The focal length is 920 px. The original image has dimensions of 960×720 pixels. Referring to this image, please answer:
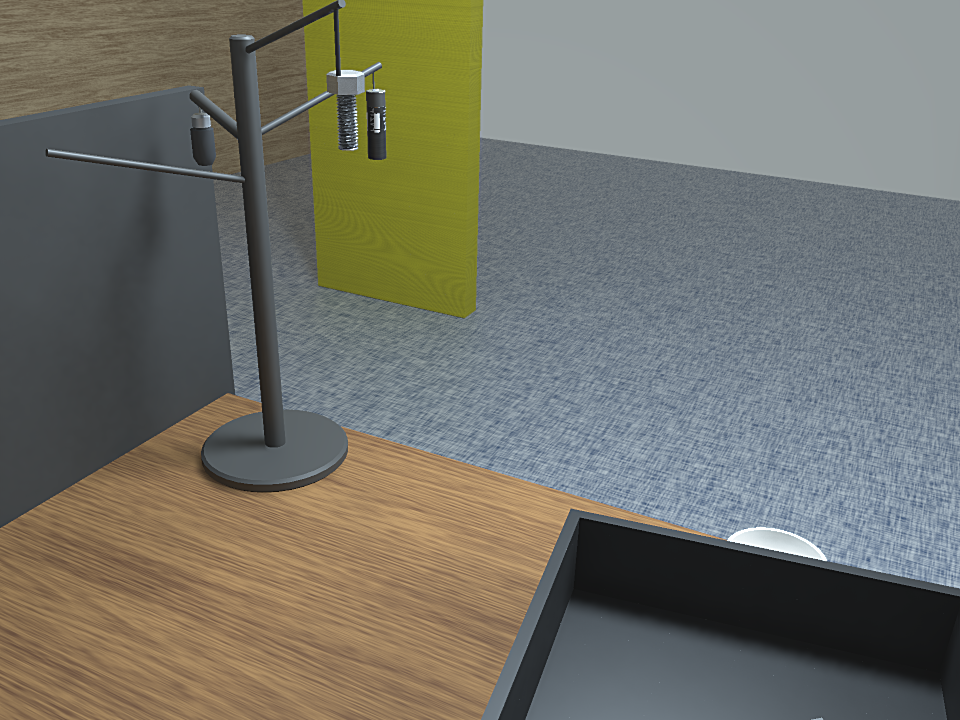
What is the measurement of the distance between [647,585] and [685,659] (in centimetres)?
6.7

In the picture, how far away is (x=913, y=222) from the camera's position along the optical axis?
4122 millimetres

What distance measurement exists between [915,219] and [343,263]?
2.672 meters

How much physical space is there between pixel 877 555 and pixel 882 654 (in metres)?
1.331

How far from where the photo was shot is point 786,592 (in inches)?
27.62

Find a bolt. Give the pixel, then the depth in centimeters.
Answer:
[346,104], 70.3 centimeters

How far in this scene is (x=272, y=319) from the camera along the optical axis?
2.886ft

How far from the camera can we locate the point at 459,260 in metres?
2.915

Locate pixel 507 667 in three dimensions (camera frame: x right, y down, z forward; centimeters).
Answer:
(1.8, 19.6, 58.4)

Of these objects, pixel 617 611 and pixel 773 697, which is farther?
pixel 617 611

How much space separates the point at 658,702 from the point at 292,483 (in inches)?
15.98

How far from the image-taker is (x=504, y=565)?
0.795m

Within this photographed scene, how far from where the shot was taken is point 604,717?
0.641 metres

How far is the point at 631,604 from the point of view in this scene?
749 mm

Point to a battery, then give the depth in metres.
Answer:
(376, 124), 0.886 metres

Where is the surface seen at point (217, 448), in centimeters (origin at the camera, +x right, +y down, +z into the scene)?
(-26.7, 9.0, 93.2)

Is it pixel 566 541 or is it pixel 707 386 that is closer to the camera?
pixel 566 541

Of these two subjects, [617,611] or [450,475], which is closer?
[617,611]

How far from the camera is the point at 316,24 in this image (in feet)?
9.287
